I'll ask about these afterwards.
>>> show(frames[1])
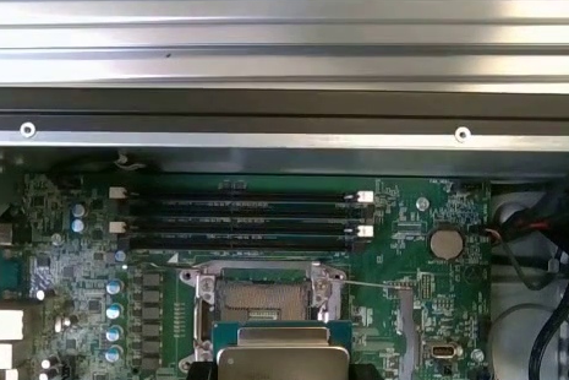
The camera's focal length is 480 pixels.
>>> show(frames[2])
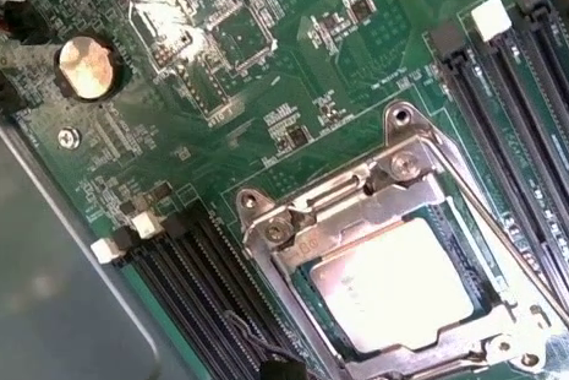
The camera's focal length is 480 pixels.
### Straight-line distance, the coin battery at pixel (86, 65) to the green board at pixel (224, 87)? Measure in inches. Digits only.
1.9

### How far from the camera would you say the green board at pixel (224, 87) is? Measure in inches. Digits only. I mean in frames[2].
6.1

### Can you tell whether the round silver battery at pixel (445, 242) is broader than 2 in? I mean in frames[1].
no

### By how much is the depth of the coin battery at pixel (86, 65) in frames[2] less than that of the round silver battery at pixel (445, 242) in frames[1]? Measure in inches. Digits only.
5.5

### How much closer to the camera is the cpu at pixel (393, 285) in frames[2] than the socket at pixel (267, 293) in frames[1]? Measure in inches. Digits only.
5.5

